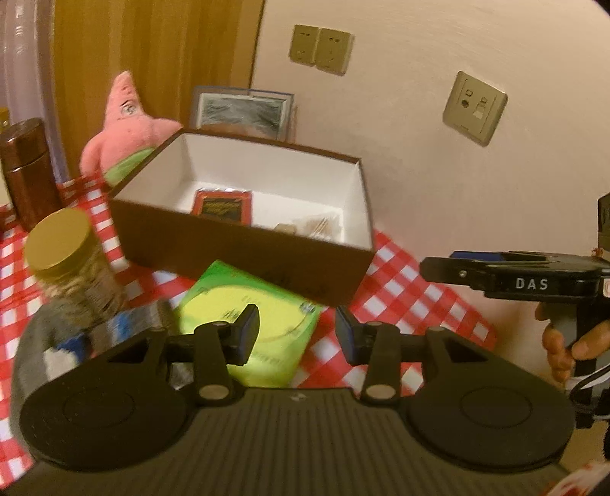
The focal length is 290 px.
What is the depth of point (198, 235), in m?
0.320
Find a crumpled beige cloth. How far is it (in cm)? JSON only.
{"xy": [313, 225], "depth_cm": 50.8}
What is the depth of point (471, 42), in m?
0.282
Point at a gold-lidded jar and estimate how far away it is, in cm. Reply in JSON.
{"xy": [65, 244], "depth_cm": 21.5}
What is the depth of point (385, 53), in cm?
39.8
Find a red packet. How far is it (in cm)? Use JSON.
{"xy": [221, 206], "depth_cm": 50.6}
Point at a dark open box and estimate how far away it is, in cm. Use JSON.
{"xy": [229, 248], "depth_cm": 32.8}
